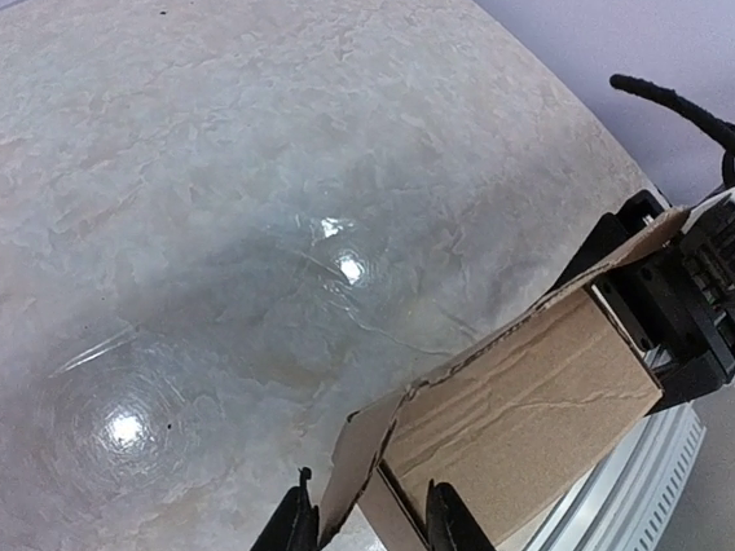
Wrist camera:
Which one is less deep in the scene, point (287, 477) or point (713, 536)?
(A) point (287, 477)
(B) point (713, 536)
(A)

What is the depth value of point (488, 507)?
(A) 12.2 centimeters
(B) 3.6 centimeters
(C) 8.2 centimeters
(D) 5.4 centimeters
(A)

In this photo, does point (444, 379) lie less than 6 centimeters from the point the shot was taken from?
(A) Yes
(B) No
(B)

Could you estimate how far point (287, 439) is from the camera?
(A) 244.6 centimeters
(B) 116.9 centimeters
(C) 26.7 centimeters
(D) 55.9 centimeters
(C)

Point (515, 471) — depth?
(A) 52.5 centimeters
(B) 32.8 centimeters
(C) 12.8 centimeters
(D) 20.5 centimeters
(C)

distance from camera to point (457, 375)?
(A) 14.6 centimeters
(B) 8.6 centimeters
(A)

